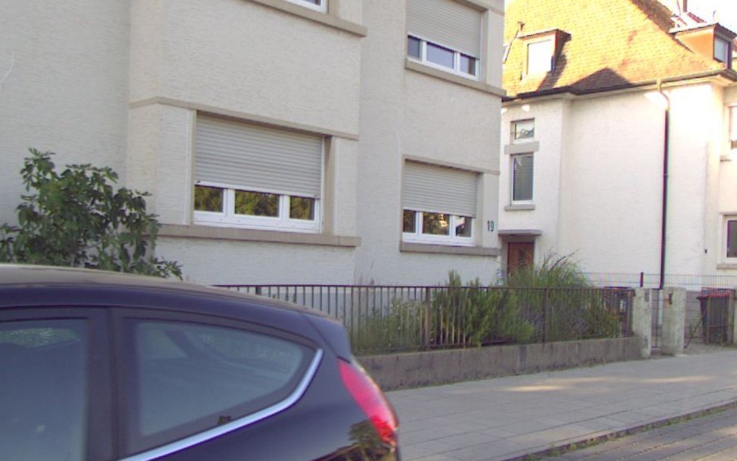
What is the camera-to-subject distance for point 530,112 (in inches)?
1077

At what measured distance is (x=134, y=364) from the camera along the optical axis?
302 centimetres

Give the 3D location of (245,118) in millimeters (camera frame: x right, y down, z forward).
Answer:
(-1643, -1428, 10702)

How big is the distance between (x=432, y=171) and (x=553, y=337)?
153 inches

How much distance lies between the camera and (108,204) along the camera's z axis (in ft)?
29.7

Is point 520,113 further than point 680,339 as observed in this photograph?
Yes

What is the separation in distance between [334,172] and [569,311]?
4065 mm

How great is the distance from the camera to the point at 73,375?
324cm

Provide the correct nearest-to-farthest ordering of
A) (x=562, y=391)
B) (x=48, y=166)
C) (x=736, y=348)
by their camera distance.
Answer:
(x=48, y=166) < (x=562, y=391) < (x=736, y=348)

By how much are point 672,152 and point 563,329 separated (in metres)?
14.0

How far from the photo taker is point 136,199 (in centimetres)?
877

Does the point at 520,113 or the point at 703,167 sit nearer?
the point at 703,167

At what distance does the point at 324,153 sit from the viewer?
468 inches

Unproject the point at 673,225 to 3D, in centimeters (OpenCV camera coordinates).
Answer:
(879, -10, 2477)

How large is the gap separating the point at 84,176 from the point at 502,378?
5.59 metres

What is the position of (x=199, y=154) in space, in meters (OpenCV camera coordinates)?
(-2.16, -0.92, 10.19)

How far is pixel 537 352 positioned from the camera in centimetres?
1149

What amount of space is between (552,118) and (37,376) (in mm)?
25078

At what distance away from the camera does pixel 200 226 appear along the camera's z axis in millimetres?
9960

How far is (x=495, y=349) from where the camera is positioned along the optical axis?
10.8 metres

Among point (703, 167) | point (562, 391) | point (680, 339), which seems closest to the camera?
point (562, 391)

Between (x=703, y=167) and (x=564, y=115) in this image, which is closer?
(x=703, y=167)

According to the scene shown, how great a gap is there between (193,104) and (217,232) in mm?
1560
